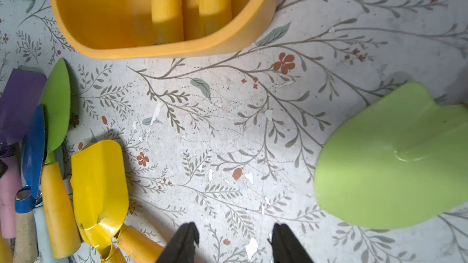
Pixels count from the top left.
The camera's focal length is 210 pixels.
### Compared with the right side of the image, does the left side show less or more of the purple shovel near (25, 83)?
More.

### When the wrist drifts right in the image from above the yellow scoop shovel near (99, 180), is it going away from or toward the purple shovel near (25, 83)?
Away from.

